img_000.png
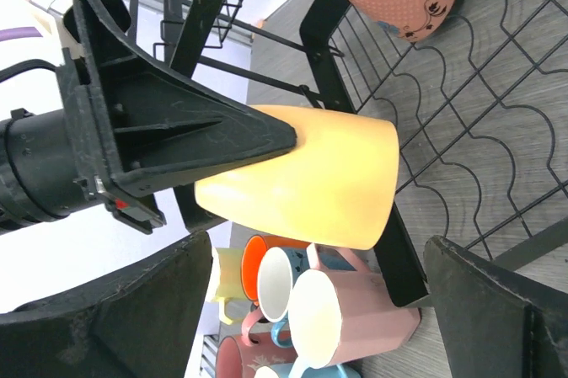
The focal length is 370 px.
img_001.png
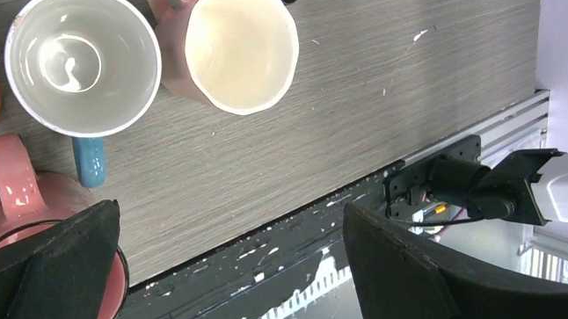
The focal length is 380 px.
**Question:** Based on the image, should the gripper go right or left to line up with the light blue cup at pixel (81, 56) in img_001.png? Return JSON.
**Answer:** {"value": "left"}

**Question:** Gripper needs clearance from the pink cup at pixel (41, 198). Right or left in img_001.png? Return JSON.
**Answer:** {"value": "right"}

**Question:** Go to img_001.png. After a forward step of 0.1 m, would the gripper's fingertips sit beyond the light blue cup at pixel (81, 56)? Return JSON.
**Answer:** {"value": false}

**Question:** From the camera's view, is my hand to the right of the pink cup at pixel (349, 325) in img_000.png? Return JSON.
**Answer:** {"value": false}

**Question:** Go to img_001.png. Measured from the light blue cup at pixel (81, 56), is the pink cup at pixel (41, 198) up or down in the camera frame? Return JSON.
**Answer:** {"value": "down"}

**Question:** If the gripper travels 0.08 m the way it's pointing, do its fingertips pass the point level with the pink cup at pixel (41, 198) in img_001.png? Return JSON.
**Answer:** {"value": true}

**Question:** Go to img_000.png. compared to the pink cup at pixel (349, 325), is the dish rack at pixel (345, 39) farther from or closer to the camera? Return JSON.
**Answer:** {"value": "farther"}

